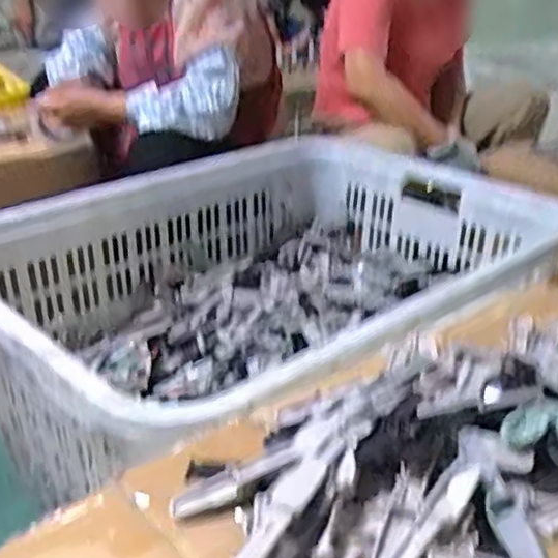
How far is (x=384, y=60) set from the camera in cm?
160.8

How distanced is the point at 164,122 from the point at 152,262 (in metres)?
0.279

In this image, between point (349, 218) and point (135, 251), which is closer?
point (135, 251)

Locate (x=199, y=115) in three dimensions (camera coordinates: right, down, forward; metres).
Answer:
(-0.151, -0.308, 1.390)

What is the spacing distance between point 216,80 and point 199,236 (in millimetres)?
306

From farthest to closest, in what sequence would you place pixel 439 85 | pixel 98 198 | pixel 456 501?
pixel 439 85 → pixel 98 198 → pixel 456 501

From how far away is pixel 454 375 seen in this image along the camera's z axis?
63.2 cm

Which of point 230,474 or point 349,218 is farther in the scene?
point 349,218

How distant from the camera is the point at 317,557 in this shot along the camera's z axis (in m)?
0.450

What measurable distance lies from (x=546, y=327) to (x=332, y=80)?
1021 millimetres

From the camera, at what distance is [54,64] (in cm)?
160.1

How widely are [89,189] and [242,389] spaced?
586 mm

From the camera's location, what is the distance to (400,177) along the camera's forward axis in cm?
134.7

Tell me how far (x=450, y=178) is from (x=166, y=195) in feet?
1.602

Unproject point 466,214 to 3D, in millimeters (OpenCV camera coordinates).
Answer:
(319, -109, 1247)

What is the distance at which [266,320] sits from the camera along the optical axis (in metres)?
1.168

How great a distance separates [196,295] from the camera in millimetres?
1235

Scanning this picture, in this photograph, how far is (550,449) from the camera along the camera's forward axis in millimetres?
544

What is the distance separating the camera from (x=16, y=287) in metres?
1.107

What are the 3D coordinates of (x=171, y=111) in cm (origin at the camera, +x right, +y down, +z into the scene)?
(-19.9, -30.9, 136.0)

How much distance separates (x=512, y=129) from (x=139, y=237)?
1.007 metres

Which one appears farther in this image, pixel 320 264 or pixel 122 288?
pixel 320 264

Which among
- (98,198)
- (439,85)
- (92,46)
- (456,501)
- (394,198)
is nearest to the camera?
(456,501)
